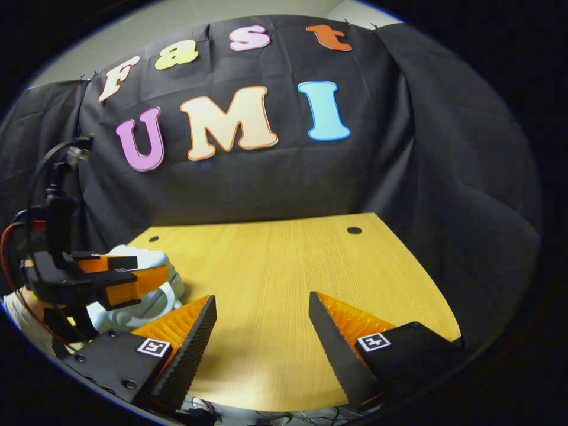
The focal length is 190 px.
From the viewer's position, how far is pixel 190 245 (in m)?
0.666

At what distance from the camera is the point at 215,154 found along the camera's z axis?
70.2 cm

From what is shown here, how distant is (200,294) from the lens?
425mm

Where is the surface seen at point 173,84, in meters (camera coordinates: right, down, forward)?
(-0.475, -0.683, 0.559)

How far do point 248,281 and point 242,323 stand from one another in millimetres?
149

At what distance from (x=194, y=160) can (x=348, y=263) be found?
72.6cm

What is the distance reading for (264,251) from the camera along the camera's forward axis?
616mm

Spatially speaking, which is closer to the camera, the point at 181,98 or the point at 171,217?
the point at 181,98

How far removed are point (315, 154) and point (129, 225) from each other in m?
1.056

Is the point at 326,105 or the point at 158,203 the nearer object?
the point at 326,105

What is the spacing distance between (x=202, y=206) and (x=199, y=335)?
2.562 ft

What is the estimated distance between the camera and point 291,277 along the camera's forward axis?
0.492m

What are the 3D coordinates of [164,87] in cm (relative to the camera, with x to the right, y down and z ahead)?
(-52.8, -68.5, 55.4)

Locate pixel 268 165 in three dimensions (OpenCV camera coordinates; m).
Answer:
(-0.059, -0.214, 0.735)

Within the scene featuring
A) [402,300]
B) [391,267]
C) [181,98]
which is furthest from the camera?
[181,98]

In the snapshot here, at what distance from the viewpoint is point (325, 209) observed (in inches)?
32.41

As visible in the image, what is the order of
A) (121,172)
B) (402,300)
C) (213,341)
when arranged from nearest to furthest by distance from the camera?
(213,341), (402,300), (121,172)

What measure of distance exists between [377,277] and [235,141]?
0.726 meters

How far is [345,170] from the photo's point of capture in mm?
754

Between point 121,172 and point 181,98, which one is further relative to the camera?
point 121,172

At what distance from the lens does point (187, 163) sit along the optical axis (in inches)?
27.67

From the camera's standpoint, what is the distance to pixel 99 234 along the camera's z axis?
2.416 ft

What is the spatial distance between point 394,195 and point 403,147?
271mm
